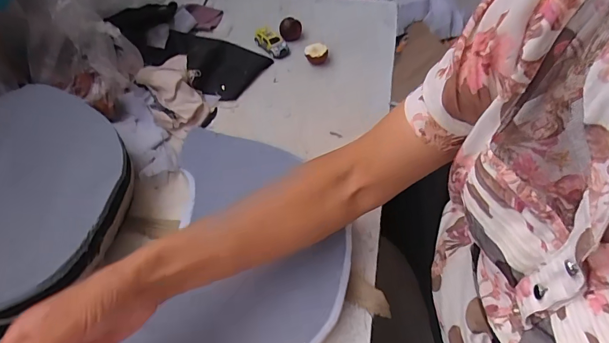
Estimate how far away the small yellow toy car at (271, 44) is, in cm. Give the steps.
Opposite edges: (256, 30), (287, 55)
Physical size ~ 6.4 cm
Size in pixels = sqrt((287 - 256)**2 + (55 - 30)**2) = 40 px
Focal length ~ 400 px
Distance from the camera = focal length * physical size / size in pixels = 400 * 6.4 / 40 = 64.0 cm
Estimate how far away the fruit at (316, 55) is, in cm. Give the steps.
Opposite edges: (304, 54), (328, 54)
Physical size ~ 3.7 cm
Size in pixels = 328 - 304 = 24 px
Distance from the camera = focal length * physical size / size in pixels = 400 * 3.7 / 24 = 61.7 cm
